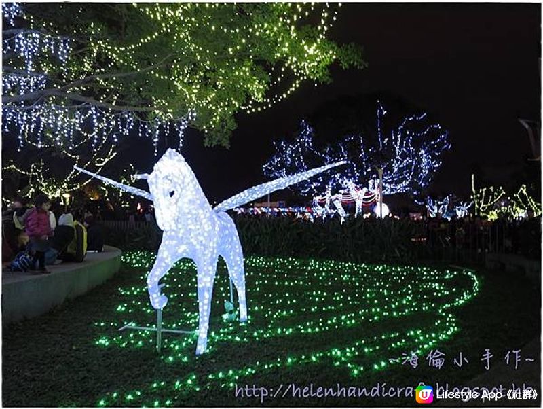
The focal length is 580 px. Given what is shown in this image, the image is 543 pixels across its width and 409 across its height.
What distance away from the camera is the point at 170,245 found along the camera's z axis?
5641 millimetres

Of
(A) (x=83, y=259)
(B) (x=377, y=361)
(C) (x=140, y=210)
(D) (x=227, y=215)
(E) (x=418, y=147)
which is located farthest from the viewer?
(E) (x=418, y=147)

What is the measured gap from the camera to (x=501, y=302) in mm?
8742

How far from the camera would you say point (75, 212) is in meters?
15.4

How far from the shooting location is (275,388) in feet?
15.7

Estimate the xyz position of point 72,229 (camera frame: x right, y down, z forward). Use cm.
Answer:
(-343, 44, 1002)

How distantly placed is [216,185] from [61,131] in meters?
19.5

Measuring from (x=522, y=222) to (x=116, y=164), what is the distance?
2438 centimetres

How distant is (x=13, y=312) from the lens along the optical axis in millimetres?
7074

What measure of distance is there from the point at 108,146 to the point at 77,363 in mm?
26574

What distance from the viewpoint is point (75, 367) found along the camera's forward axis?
5371mm

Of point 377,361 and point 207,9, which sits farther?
point 207,9

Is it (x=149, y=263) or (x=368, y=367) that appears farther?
(x=149, y=263)

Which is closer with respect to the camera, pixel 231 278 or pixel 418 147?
pixel 231 278

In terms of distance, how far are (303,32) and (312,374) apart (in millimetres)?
5316

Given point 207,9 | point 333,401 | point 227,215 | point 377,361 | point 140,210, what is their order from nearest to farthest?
point 333,401 → point 377,361 → point 227,215 → point 207,9 → point 140,210

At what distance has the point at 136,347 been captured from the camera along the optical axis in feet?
19.9

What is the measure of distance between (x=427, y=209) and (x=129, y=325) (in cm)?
4125

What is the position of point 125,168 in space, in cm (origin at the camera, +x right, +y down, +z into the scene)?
(-825, -202, 3288)

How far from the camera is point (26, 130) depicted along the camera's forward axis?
12539mm

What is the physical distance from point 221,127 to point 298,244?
7.75 meters

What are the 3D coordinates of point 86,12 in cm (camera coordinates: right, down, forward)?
(-271, -281, 850)

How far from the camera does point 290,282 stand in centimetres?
1123
